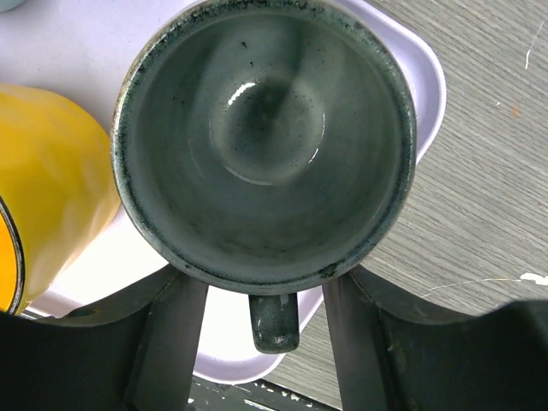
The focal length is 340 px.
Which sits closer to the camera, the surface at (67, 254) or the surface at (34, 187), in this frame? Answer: The surface at (34, 187)
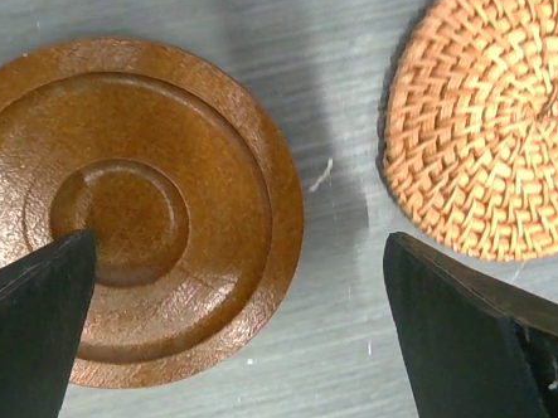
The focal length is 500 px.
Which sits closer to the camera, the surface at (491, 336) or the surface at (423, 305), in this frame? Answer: The surface at (491, 336)
